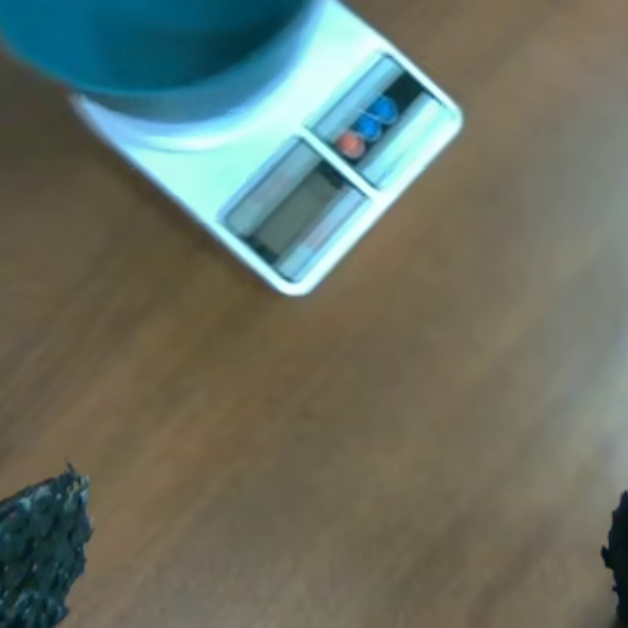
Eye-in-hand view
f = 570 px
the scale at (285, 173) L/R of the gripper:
left
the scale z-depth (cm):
32.2
